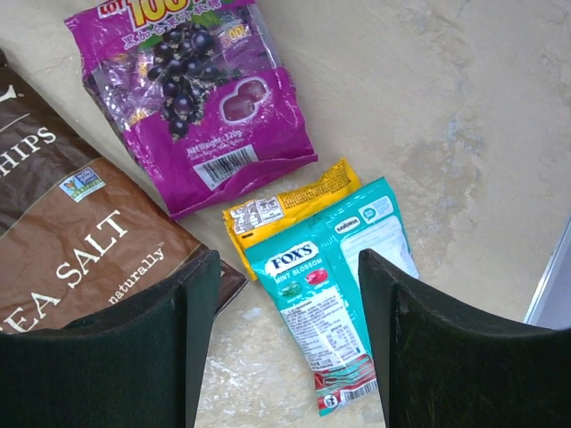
sideways move needed to align with the brown Kettle chip bag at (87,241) (cm)? Answer: 14.1 cm left
sideways move needed to align with the yellow-orange packet at (252,222) (cm)? Answer: 3.0 cm left
sideways move needed to align with the purple packet at (202,109) (cm)? Answer: 6.2 cm left
sideways move needed to align with the teal packet at (306,265) (cm)? Answer: 1.3 cm right
how far do the fingers have to go forward to get to the brown Kettle chip bag
Answer in cm. Answer: 5.8 cm
What's the approach distance from the fingertips to the teal packet at (306,265) (cm)? Answer: 6.7 cm
Forward distance along the gripper's axis, fingertips to the yellow-orange packet at (252,222) (cm)? Answer: 9.2 cm
